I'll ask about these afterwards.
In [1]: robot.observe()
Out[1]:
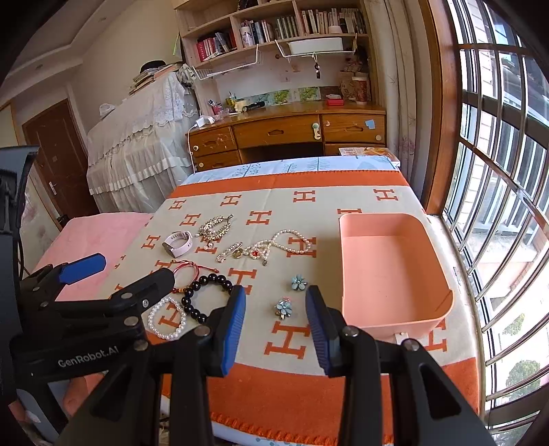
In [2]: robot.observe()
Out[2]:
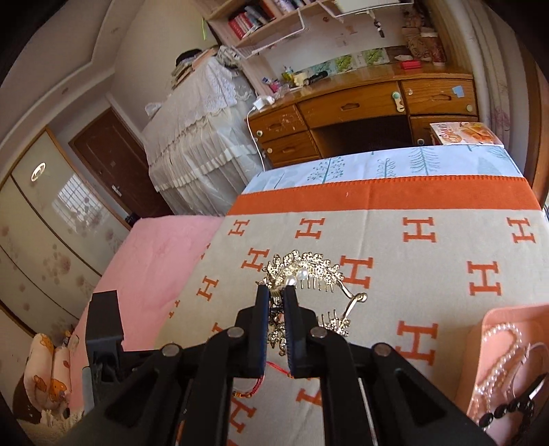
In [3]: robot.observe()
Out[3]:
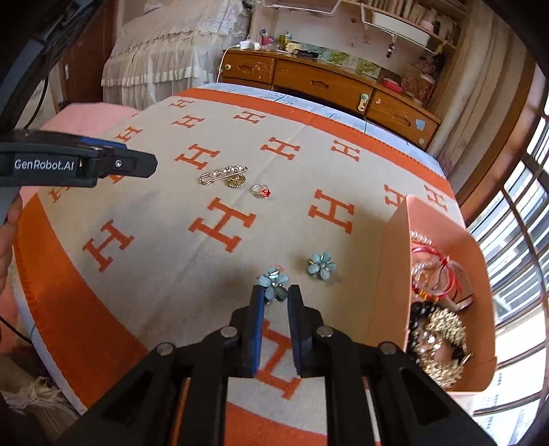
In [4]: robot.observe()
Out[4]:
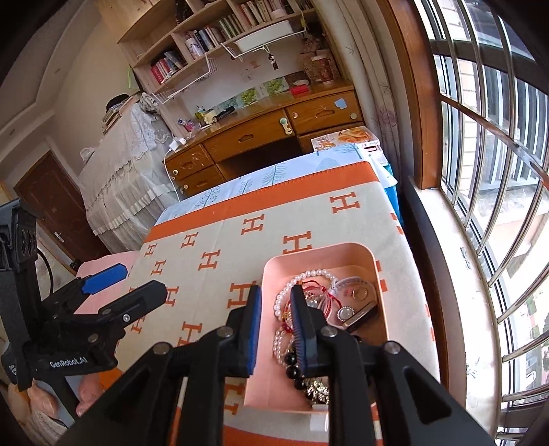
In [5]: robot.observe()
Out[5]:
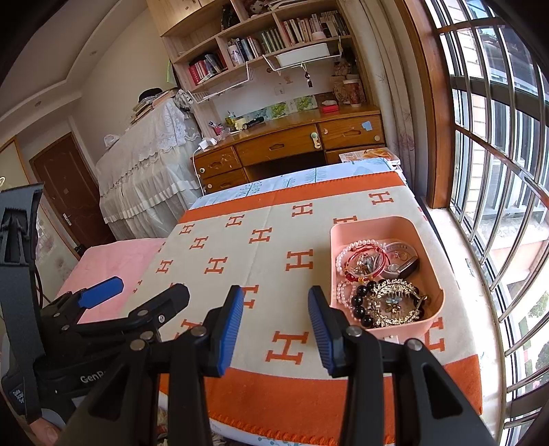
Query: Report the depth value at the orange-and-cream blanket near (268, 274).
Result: 34.6 centimetres.
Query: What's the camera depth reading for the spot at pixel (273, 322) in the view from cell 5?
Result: 27.3 centimetres.
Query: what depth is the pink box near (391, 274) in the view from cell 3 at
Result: 14.4 centimetres.
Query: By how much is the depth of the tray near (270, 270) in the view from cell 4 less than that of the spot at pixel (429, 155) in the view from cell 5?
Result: 41.7 centimetres.
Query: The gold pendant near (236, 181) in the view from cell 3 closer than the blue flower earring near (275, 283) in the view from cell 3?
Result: No.
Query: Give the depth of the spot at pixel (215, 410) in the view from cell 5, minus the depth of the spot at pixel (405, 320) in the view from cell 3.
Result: 9.1 centimetres.
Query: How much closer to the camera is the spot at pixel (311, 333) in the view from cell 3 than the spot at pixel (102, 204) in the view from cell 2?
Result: 181.6 centimetres.
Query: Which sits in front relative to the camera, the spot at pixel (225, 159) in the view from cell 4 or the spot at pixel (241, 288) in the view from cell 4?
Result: The spot at pixel (241, 288) in the view from cell 4.
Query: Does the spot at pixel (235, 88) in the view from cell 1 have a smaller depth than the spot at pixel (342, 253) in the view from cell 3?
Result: No.
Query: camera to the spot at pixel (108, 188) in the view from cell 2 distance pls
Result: 230.6 centimetres.
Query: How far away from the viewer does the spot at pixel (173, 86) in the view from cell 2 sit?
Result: 124.9 centimetres.
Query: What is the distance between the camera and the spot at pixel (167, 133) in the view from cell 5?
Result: 123.4 centimetres.
